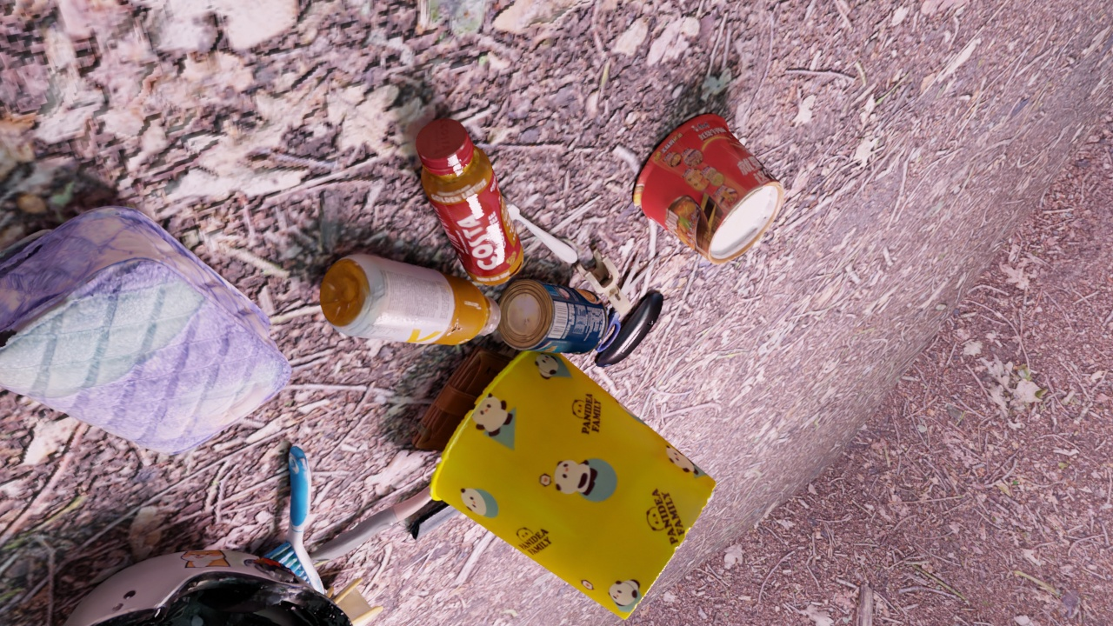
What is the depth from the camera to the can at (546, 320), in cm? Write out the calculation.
Opposite edges: (501, 313), (608, 321)
True size across the line of sight ≈ 11.7 cm
Size in the image = √((608 − 501)² + (321 − 313)²) = 107 px
Focal length ≈ 800 px
Depth = focal length × true size ÷ size in the image = 800 × 11.7 ÷ 107 = 87.5 cm
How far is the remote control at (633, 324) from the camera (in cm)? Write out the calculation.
Opposite edges: (662, 294), (602, 367)
True size across the line of sight ≈ 12.9 cm
Size in the image = √((662 − 602)² + (367 − 294)²) = 94 px
Depth = focal length × true size ÷ size in the image = 800 × 12.9 ÷ 94 = 109.8 cm
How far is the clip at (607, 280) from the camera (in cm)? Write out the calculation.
Opposite edges: (583, 256), (628, 312)
True size across the line of sight ≈ 8.3 cm
Size in the image = √((628 − 583)² + (312 − 256)²) = 72 px
Depth = focal length × true size ÷ size in the image = 800 × 8.3 ÷ 72 = 92.2 cm
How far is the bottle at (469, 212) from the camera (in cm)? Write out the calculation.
Opposite edges: (429, 122), (509, 279)
True size across the line of sight ≈ 14.6 cm
Size in the image = √((509 − 429)² + (279 − 122)²) = 176 px
Depth = focal length × true size ÷ size in the image = 800 × 14.6 ÷ 176 = 66.4 cm
